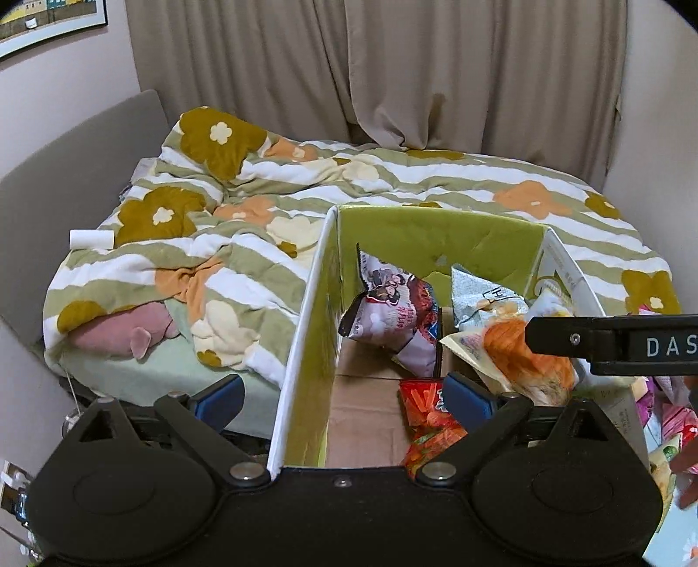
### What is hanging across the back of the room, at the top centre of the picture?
Beige-brown curtains

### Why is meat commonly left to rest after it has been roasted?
Resting allows the juices to redistribute, so that the meat remains moist when it is carved.

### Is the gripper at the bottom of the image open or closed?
The gripper is open, with its two jaws spread apart.

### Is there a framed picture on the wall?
Yes, there is.

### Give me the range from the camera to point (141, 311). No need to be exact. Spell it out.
twenty-three inches

